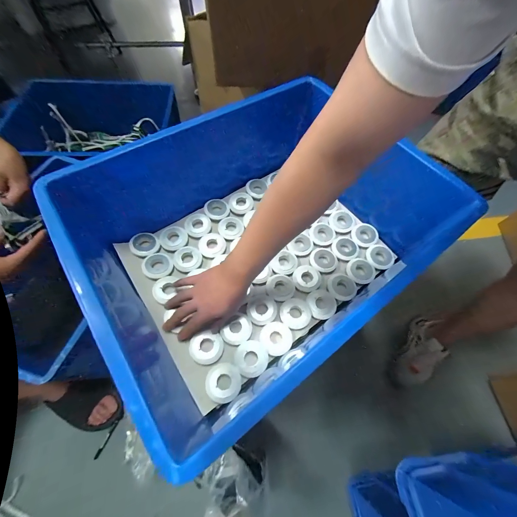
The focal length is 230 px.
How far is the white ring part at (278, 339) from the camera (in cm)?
41.9
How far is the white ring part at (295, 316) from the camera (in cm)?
44.2
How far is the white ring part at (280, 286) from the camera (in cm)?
47.1
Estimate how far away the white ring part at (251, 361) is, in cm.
40.5
